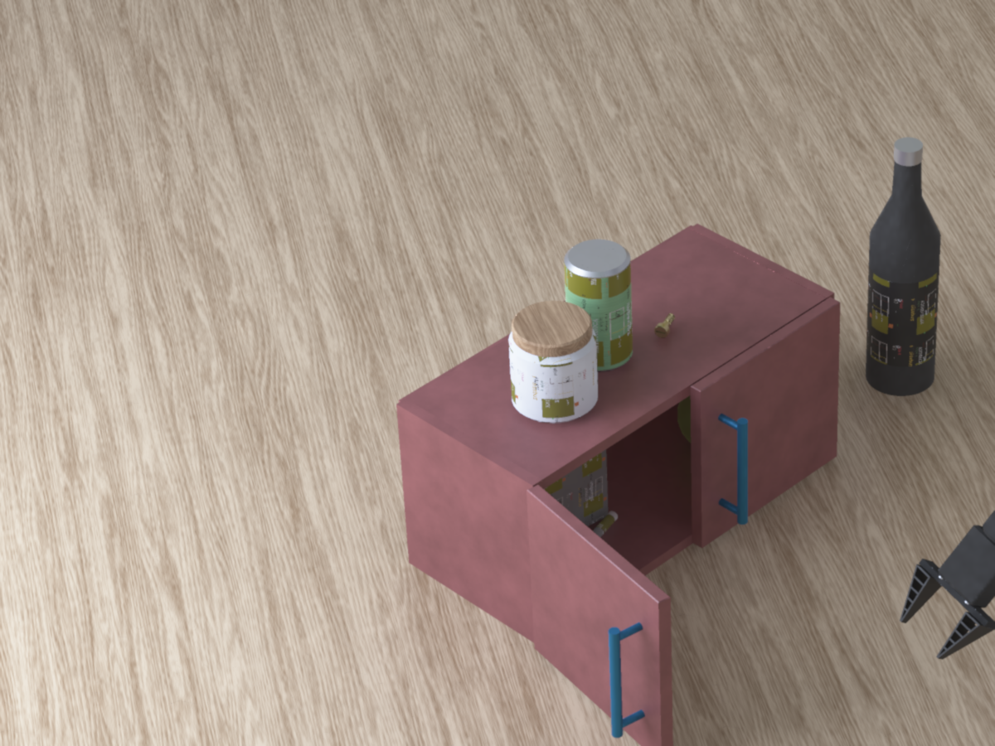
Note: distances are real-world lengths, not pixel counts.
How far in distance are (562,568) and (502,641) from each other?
16.9cm

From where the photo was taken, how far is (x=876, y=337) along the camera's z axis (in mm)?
3445

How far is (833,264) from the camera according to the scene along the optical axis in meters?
3.69

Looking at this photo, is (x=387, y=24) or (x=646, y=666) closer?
(x=646, y=666)

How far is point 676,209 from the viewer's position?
12.451ft

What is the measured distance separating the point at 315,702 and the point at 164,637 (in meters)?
0.19

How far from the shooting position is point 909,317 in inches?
134.32

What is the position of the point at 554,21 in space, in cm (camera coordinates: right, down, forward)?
(7.5, -46.2, 417.0)

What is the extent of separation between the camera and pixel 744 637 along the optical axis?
3.16m

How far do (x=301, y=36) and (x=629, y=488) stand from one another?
3.536ft

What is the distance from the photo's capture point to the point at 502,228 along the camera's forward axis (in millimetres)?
3778

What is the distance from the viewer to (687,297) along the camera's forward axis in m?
3.29

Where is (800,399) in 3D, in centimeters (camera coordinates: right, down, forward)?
(31.5, 2.8, 329.1)

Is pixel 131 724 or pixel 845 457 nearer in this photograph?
pixel 131 724

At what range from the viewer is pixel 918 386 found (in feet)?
11.39

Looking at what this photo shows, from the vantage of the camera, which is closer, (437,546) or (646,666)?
(646,666)

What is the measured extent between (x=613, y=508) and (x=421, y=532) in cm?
21.7
